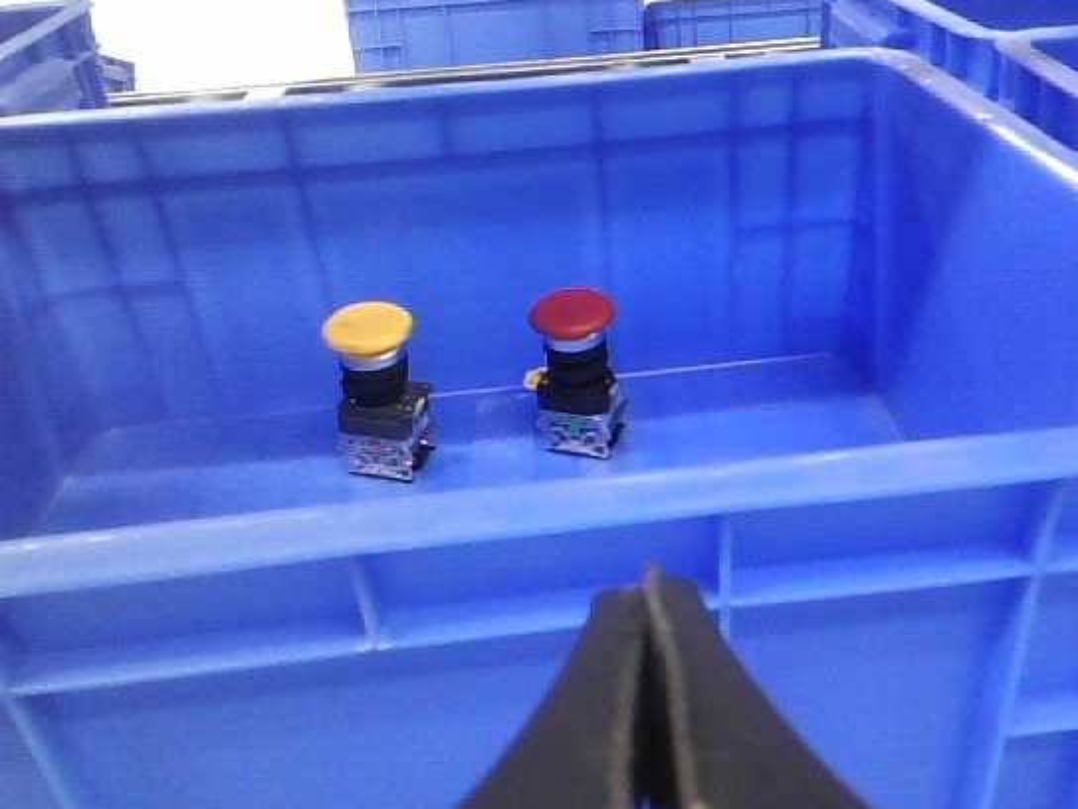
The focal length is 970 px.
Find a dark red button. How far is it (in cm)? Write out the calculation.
Pixel: (565, 314)
Edge pixels: (530, 314), (615, 314)
Size in the image = 615 − 530 = 85 px
Physical size ≈ 3.6 cm
Depth = focal length × physical size ÷ size in the image = 970 × 3.6 ÷ 85 = 41.1 cm
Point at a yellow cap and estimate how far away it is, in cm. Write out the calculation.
Pixel: (371, 328)
Edge pixels: (323, 330), (413, 330)
Size in the image = 413 − 323 = 90 px
Physical size ≈ 3.6 cm
Depth = focal length × physical size ÷ size in the image = 970 × 3.6 ÷ 90 = 38.8 cm
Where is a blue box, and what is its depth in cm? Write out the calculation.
Pixel: (561, 14)
Edge pixels: (350, 31), (640, 9)
Size in the image = √((640 − 350)² + (31 − 9)²) = 291 px
Physical size ≈ 30.6 cm
Depth = focal length × physical size ÷ size in the image = 970 × 30.6 ÷ 291 = 102.0 cm
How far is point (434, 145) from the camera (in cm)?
42.0
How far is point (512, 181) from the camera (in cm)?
43.3
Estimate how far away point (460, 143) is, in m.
0.422
